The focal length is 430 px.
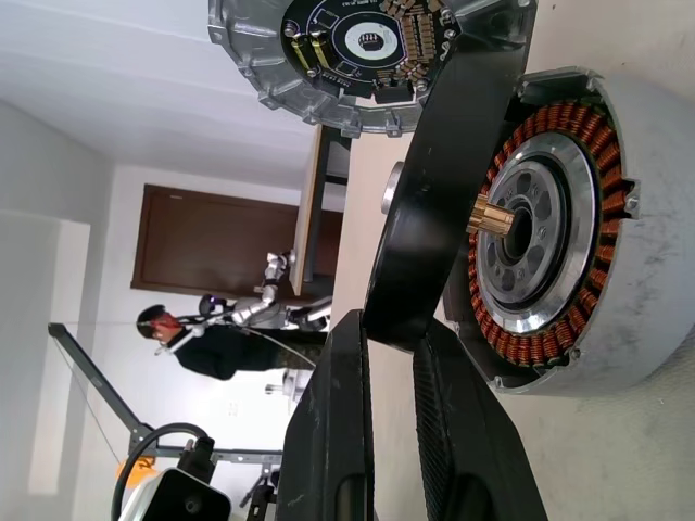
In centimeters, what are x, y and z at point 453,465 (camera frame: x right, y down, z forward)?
(1.6, 3.0, 6.0)

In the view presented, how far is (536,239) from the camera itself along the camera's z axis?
12.2cm

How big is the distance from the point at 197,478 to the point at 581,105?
0.754 ft

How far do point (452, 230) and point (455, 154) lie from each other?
0.043 feet

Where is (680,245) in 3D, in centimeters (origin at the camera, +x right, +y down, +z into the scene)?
(7.2, -0.2, 9.1)

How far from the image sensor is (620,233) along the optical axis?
92mm

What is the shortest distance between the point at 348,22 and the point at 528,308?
9.3cm

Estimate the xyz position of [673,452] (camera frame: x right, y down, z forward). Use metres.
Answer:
(0.081, 0.048, 0.104)

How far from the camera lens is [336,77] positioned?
128mm

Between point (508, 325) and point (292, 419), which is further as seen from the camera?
point (508, 325)

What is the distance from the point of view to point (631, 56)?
134 millimetres

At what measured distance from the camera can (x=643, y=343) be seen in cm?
9.8

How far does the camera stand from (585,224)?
10.4 cm

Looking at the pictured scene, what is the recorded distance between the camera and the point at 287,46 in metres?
0.117

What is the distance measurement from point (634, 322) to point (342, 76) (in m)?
0.101

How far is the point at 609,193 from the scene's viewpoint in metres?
0.098

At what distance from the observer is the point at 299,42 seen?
0.116m

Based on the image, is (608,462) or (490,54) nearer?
(490,54)

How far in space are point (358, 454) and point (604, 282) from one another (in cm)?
7.1

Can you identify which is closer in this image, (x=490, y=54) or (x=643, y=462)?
(x=490, y=54)
